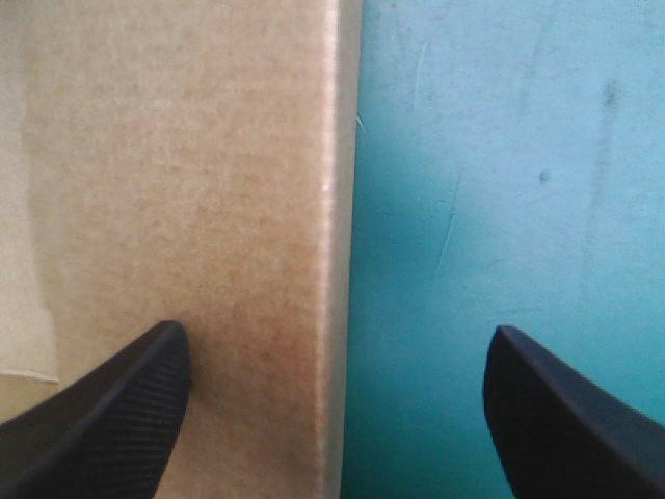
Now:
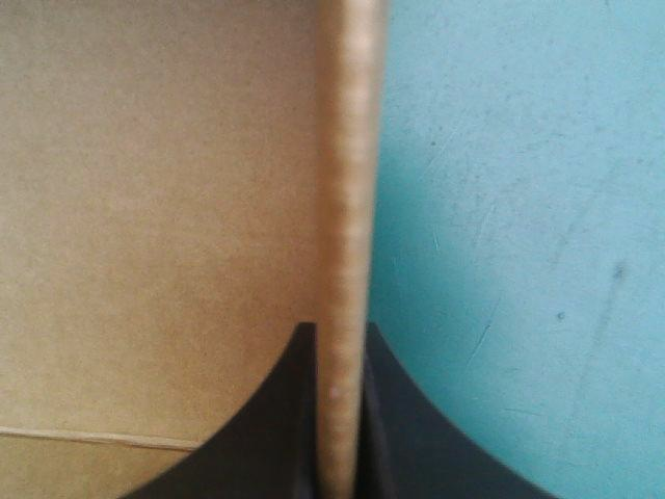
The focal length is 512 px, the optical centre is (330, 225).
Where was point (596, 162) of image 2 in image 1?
out of view
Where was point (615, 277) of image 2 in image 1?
[606, 104]
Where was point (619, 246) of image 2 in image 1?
[606, 59]
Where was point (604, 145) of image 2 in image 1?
out of view
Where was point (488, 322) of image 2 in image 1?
[452, 210]
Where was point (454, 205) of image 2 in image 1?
[371, 59]
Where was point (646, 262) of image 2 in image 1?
[644, 72]
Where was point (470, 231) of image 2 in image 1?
[400, 91]
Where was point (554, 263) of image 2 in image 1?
[522, 106]
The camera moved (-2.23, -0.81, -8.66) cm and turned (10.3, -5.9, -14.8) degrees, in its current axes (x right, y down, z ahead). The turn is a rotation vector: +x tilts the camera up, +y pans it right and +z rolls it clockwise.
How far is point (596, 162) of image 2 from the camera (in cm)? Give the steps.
In image 1: out of view, so can't triangulate
Depth ≈ 27.7 cm
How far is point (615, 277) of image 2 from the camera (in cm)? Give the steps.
In image 1: (606, 104)
Lens distortion: small
With the camera's turn undone = (606, 104) rotated by (-10.3, 5.9, 14.8) degrees = (685, 277)
Parallax in x = 685 − 615 = 70 px
Pixels from centre = 685 − 330 = 355 px
Depth = (focal length × move right − pixels from centre × move ahead) ÷ parallax = (512 × (-2.23) − 355 × (-8.66)) ÷ 70 = (-1141.76 − (-3074.3)) ÷ 70 = 1932.54 ÷ 70 = 27.6 cm
